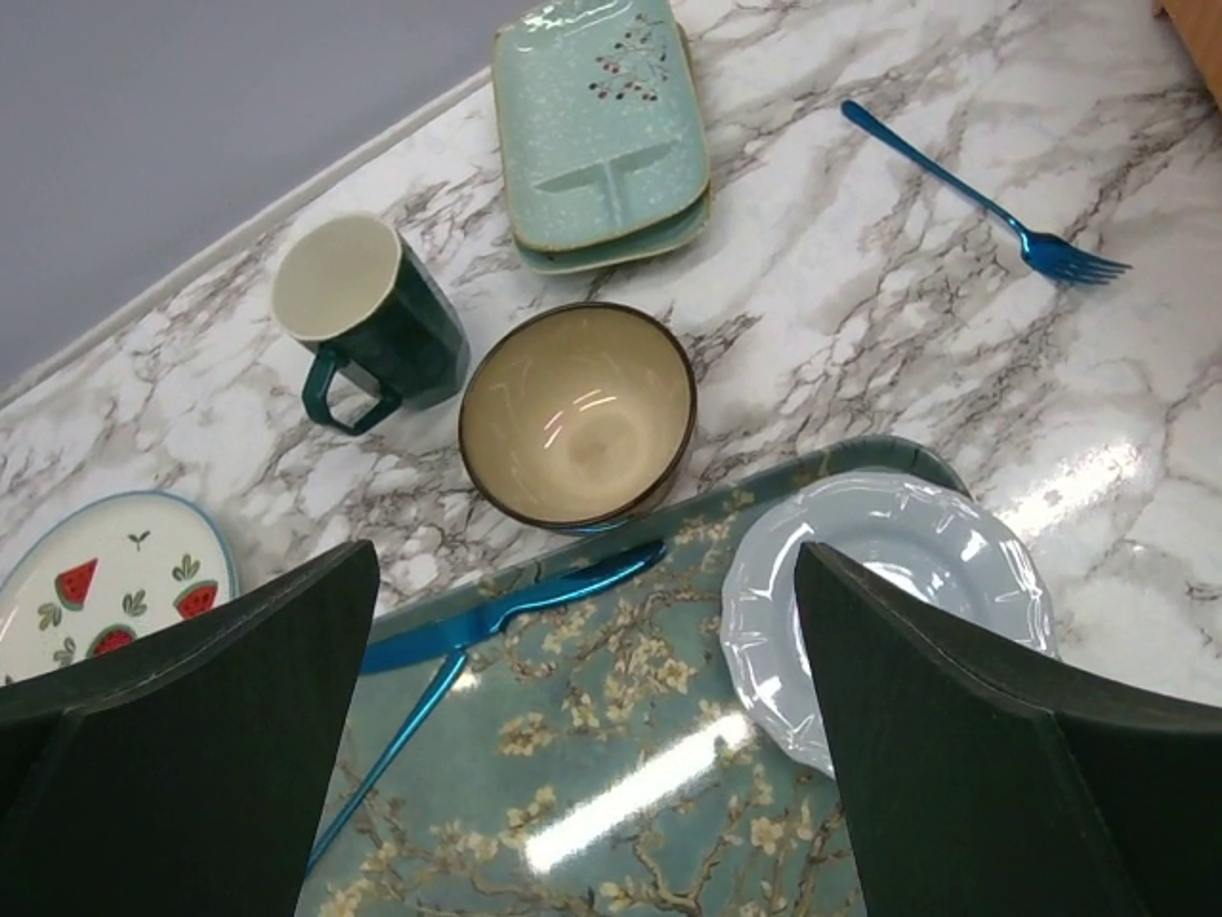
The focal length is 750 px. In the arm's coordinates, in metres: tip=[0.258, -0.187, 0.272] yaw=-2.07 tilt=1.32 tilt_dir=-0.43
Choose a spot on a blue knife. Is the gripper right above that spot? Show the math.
Blue knife: pixel (447, 639)
Spot straight below the gripper: (733, 712)
Offset right in the picture ~ -0.156 m
Offset up in the picture ~ 0.044 m
Picture right, in the arm's axes = (cos(yaw), sin(yaw)) = (cos(-2.07), sin(-2.07)) = (-0.479, -0.878)
Picture up, in the arm's axes = (-sin(yaw), cos(yaw)) = (0.878, -0.479)
Move = offset right * picture right + offset up * picture up = -0.156 * (-0.479, -0.878) + 0.044 * (0.878, -0.479) = (0.113, 0.116) m
New position = tip + move = (0.258, -0.187) + (0.113, 0.116) = (0.371, -0.071) m
Length of the move = sqrt(0.113**2 + 0.116**2) = 0.162 m
Lined up (within 0.02 m)? 0.162 >= 0.02, so no
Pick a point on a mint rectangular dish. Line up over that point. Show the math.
Mint rectangular dish: pixel (604, 151)
Spot straight below the gripper: (733, 712)
Offset right in the picture ~ -0.059 m
Offset up in the picture ~ 0.364 m
Picture right, in the arm's axes = (cos(yaw), sin(yaw)) = (cos(-2.07), sin(-2.07)) = (-0.479, -0.878)
Picture up, in the arm's axes = (-sin(yaw), cos(yaw)) = (0.878, -0.479)
Move = offset right * picture right + offset up * picture up = -0.059 * (-0.479, -0.878) + 0.364 * (0.878, -0.479) = (0.348, -0.123) m
New position = tip + move = (0.258, -0.187) + (0.348, -0.123) = (0.606, -0.310) m
Length of the move = sqrt(0.348**2 + (-0.123)**2) = 0.369 m
Lined up to begin with (within 0.02 m)? 0.369 >= 0.02, so no
